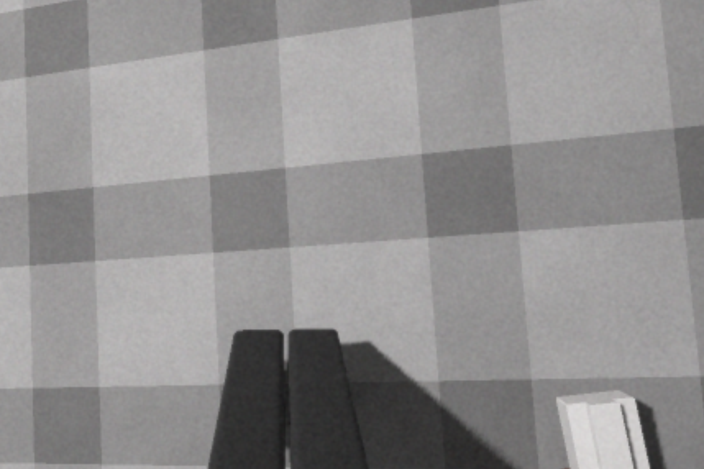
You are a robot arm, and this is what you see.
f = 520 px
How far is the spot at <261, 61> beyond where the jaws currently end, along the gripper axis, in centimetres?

3.4

